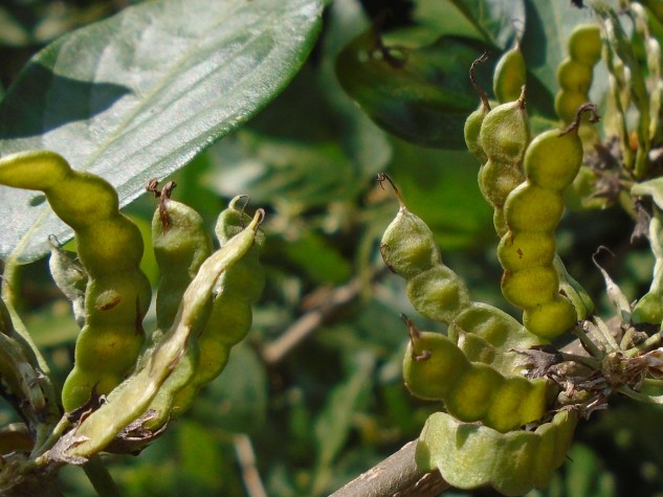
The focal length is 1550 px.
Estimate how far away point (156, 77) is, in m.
0.273
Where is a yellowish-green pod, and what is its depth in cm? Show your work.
Pixel: (100, 261)
Edge pixels: (54, 153), (122, 379)
Apparent size = √((122 - 54)² + (379 - 153)²) = 236 px
Physical size ≈ 3.5 cm
Distance = focal length × physical size / apparent size = 1550 × 3.5 / 236 = 23.0 cm
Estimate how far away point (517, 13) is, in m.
0.295
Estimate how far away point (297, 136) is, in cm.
43.8
